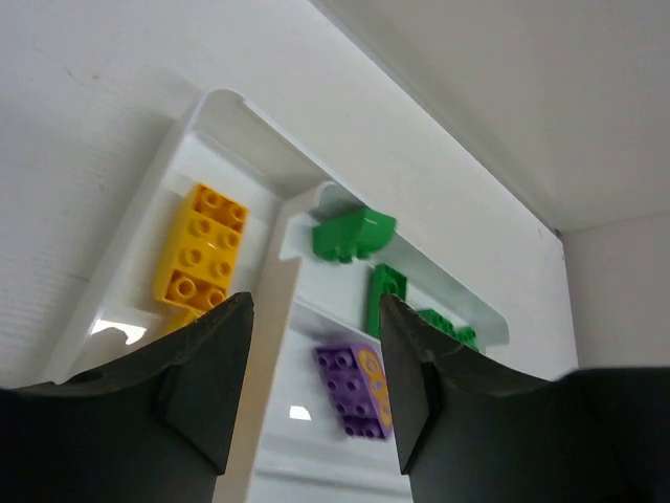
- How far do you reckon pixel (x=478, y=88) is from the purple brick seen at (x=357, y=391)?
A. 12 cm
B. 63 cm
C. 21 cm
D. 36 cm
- D
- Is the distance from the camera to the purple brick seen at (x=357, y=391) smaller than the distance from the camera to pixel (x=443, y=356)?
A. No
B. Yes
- A
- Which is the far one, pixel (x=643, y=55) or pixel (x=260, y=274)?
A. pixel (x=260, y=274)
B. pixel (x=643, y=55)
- B
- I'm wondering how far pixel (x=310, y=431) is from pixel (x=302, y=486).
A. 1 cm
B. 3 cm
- B
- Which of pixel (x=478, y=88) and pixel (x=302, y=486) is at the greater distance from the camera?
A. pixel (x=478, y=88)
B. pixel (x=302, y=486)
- A
